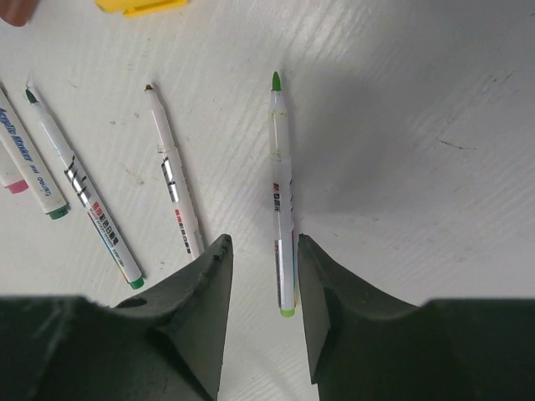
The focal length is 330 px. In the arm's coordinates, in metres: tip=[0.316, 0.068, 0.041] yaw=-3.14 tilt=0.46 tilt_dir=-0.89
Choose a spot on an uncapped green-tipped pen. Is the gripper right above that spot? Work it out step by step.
Uncapped green-tipped pen: at (283, 201)
Spot straight below the gripper: (275, 221)
Error right in the picture ≈ 0.003 m
Error up in the picture ≈ 0.012 m
Picture right, in the arm's axes = (cos(yaw), sin(yaw)) = (cos(-3.14), sin(-3.14)) = (-1.000, -0.002)
Picture up, in the arm's axes = (-sin(yaw), cos(yaw)) = (0.002, -1.000)
Move = error right × picture right + error up × picture up = 0.003 × (-1.000, -0.002) + 0.012 × (0.002, -1.000) = (-0.003, -0.012) m
Target = tip + move = (0.316, 0.068) + (-0.003, -0.012) = (0.313, 0.056) m
Length of the move = √((-0.003)² + (-0.012)²) = 0.012 m
Lined up (within 0.02 m)? 0.012 < 0.02, so yes
